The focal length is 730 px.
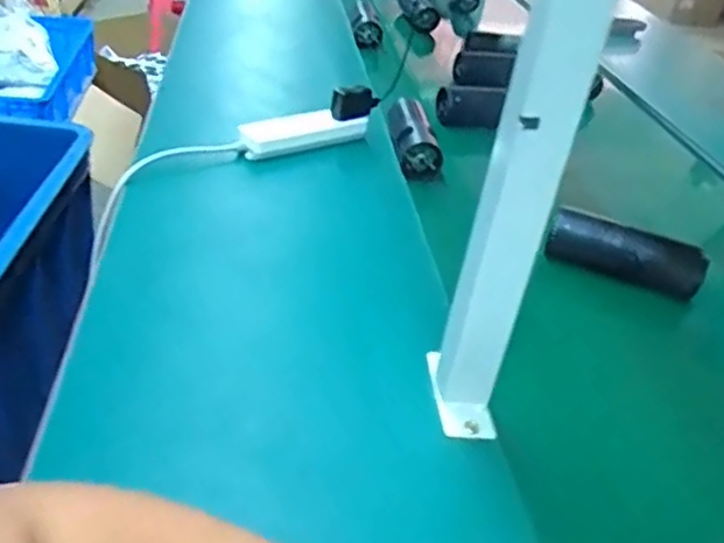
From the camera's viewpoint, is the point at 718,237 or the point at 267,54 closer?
the point at 718,237

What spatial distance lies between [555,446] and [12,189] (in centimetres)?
78.8

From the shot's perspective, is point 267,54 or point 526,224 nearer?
point 526,224

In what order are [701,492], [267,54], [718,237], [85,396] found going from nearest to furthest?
[85,396] → [701,492] → [718,237] → [267,54]

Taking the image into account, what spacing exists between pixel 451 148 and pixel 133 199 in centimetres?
55.9

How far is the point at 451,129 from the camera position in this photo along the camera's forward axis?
116.6 cm

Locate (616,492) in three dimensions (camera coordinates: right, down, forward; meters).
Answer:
(0.262, 0.228, 0.773)

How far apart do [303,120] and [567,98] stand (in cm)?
58.2

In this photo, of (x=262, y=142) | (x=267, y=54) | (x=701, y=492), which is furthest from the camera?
(x=267, y=54)

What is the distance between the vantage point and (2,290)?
679 millimetres

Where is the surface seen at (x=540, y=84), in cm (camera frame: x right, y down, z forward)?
(10.9, -11.4, 45.4)

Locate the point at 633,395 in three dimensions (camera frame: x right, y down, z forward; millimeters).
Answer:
(295, 135, 815)

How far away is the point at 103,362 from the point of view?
0.718 meters

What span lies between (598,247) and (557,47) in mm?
413

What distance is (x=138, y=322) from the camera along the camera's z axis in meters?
0.734

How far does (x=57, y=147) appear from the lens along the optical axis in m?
0.936

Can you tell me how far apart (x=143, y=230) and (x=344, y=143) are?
0.337 m

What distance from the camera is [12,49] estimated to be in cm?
176.9

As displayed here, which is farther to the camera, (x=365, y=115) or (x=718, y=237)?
(x=718, y=237)

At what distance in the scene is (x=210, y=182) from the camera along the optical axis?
2.745ft

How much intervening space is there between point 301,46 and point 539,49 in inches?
48.68

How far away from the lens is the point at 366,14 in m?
1.424

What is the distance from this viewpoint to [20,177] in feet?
3.234
